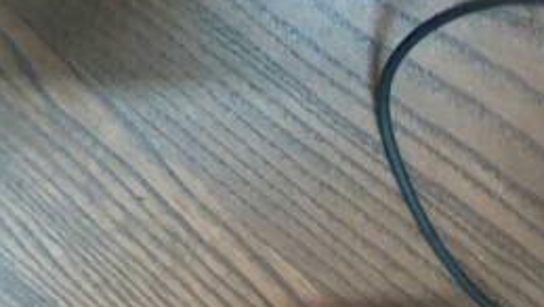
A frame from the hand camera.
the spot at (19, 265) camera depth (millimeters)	240
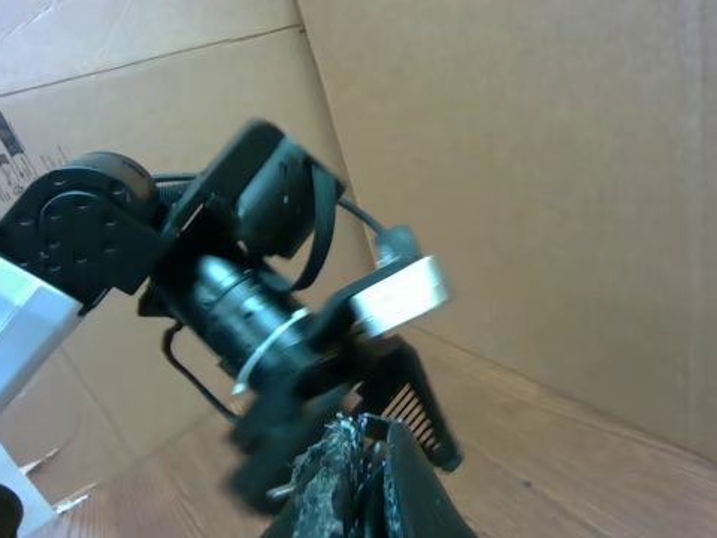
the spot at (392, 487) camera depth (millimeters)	67
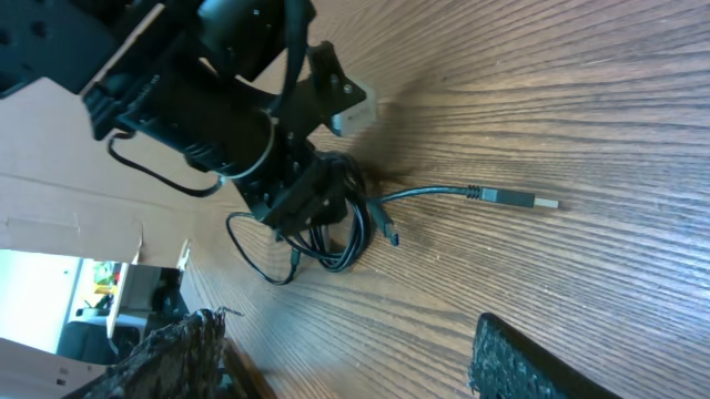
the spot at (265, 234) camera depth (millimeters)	540
